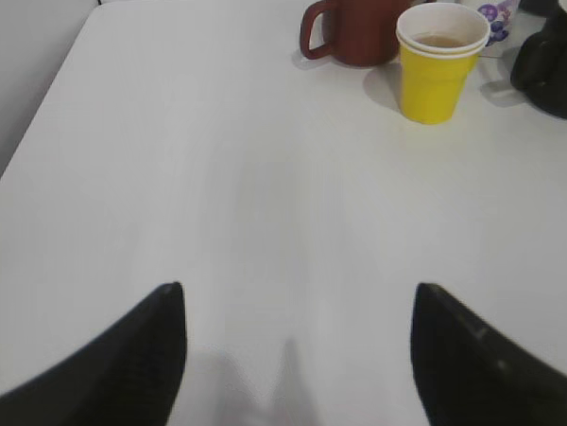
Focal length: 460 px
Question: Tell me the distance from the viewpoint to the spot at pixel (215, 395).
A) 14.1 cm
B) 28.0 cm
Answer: B

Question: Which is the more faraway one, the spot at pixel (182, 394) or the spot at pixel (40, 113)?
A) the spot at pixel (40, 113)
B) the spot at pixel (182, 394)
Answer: A

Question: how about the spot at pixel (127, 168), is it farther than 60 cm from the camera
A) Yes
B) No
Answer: B

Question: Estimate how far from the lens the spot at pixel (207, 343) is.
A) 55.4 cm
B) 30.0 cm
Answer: B

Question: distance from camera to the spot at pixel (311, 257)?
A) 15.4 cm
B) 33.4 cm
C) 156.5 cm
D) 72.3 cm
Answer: B

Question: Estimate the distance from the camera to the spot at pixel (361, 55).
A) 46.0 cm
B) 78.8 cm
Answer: A

